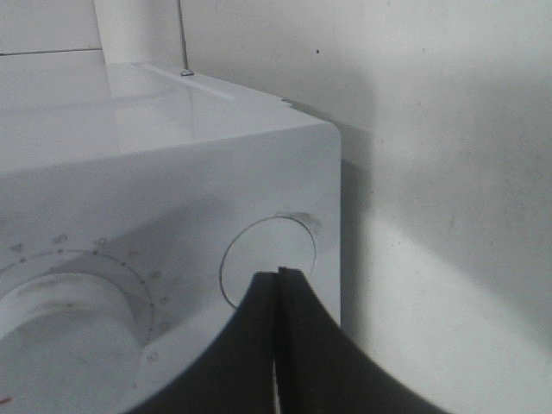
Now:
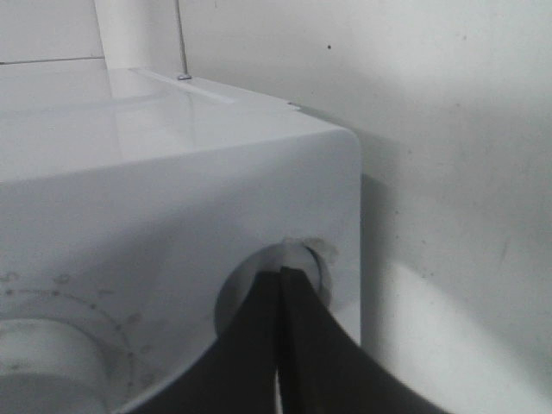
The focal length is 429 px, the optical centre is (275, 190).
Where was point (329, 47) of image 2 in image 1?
[317, 51]
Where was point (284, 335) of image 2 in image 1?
on the gripper
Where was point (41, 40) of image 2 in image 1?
[41, 32]
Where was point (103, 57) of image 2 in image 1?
[100, 48]
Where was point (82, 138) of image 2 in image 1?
[108, 129]
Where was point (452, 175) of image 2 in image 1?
[414, 160]
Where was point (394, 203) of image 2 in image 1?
[370, 185]
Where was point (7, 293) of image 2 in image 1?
[58, 252]
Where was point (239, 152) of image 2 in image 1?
[239, 141]
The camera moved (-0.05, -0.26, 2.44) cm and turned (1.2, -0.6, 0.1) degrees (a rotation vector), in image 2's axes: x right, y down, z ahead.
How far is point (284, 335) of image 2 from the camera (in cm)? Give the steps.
In image 1: it moves with the camera, so can't triangulate
Depth ~ 9.7 cm
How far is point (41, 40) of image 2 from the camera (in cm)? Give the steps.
In image 1: (41, 32)
Lens distortion: small
With the camera's turn undone = (41, 32) rotated by (-1.2, 0.6, -0.1) degrees = (48, 43)
Parallax in x = 48 - 41 = 7 px, too small to triangulate
Depth ~ 78.8 cm
